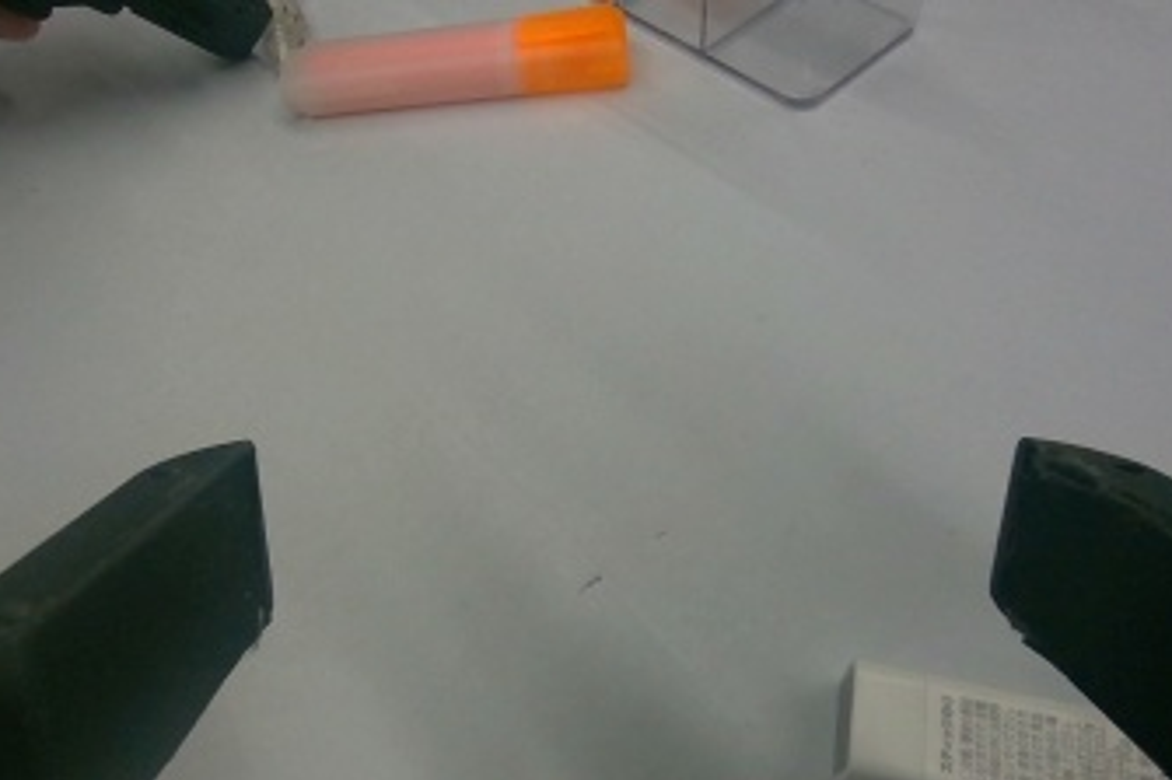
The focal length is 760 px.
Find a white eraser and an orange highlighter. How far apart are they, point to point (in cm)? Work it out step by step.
White eraser: pixel (1009, 746), depth ≈ 12.1 cm
Orange highlighter: pixel (456, 61), depth ≈ 24.4 cm
Offset in the image plane ≈ 19.8 cm
Depth offset = 24.4 − 12.1 = 12.3 cm
Straight-line distance = √(offset in the image plane² + depth offset²) = √(19.8² + 12.3²) = 23.3 cm
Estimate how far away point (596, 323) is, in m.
0.201
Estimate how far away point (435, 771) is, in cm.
14.9
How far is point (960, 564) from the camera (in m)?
0.158
